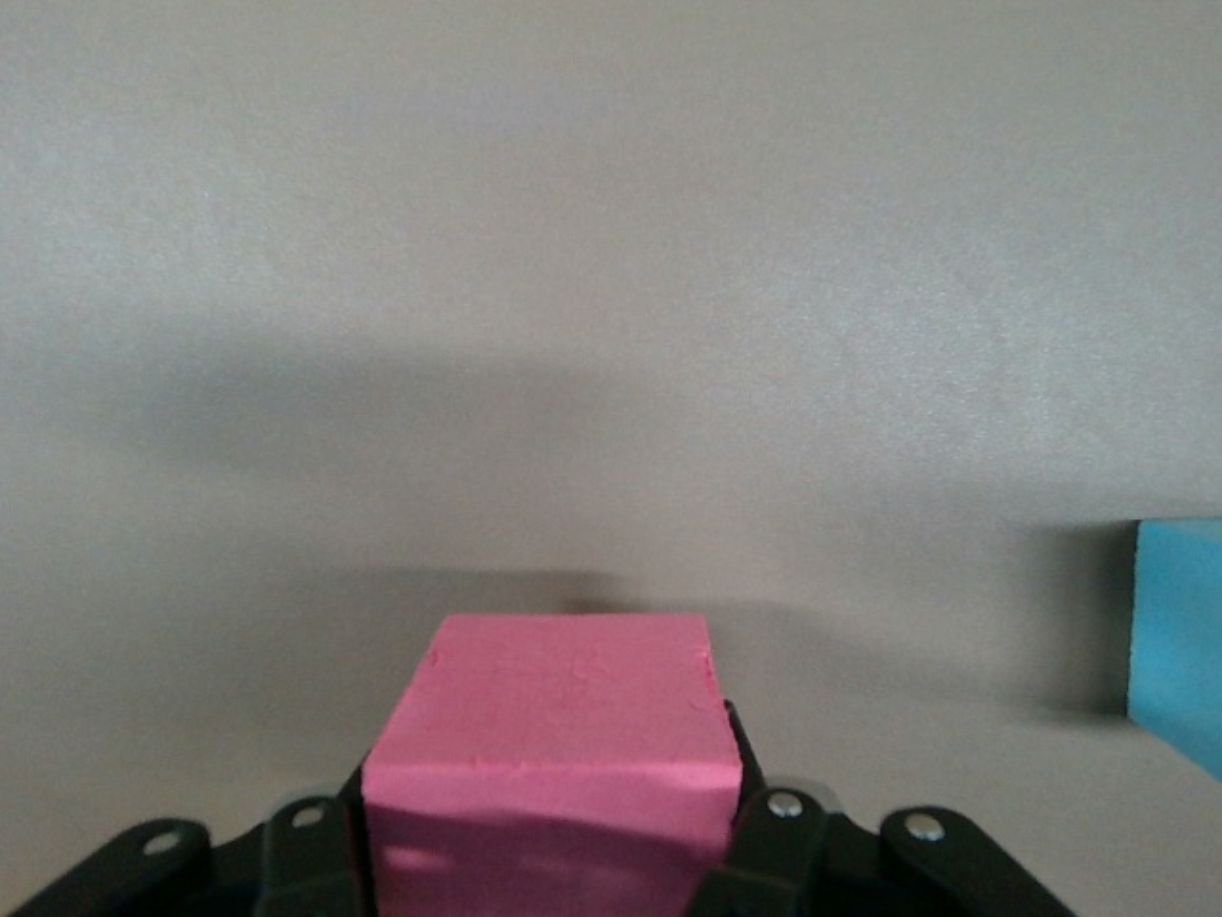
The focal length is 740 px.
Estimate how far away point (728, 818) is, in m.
0.12
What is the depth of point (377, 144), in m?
0.20
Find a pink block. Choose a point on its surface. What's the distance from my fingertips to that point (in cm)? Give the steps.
Where the fingertips would meet: pixel (566, 730), depth ≈ 16.4 cm
Pink block: pixel (554, 768), depth ≈ 11.1 cm
Forward = object depth − fingertip depth = 11.1 − 16.4 = -5.3 cm
Right of the fingertips ≈ 0.2 cm
Down from the fingertips ≈ -1.3 cm
Distance = √(forward² + right² + down²) = √((-5.3)² + 0.2² + (-1.3)²) = 5.5 cm
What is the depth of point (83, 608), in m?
0.22
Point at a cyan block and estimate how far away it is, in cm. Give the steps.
Pixel: (1177, 616)
Edges: (1175, 520), (1175, 746)
Size in the image = 746 − 520 = 226 px
Physical size ≈ 6.0 cm
Distance = focal length × physical size ÷ size in the image = 740 × 6.0 ÷ 226 = 19.6 cm
